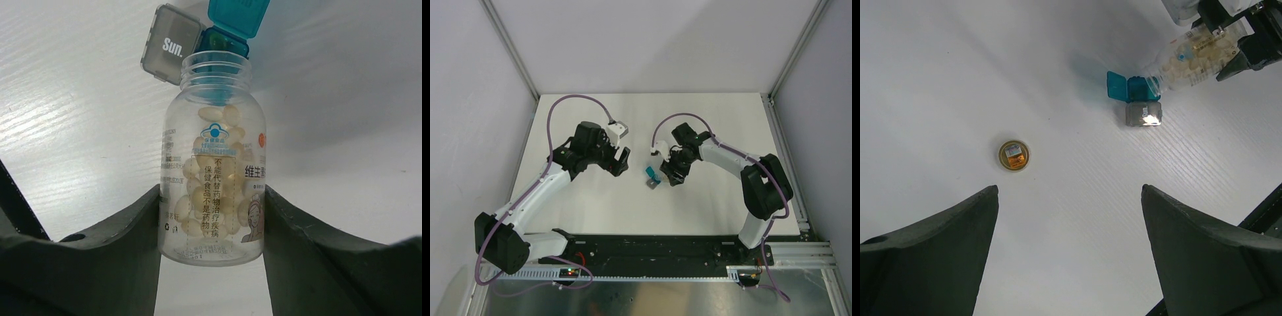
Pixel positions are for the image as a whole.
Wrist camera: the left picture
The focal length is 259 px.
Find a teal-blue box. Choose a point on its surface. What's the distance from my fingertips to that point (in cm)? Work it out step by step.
Where the fingertips would meet: at (211, 188), depth ≈ 14.9 cm
Teal-blue box: at (227, 41), depth ≈ 14.4 cm
Ahead = object depth - fingertip depth = 14.4 - 14.9 = -0.5 cm
Right of the fingertips ≈ 0.9 cm
Down from the fingertips ≈ -8.4 cm
Total distance = √(ahead² + right² + down²) = √((-0.5)² + 0.9² + (-8.4)²) = 8.5 cm
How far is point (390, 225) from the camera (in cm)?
19.2
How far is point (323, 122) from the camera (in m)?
0.172
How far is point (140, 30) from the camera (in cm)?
16.9
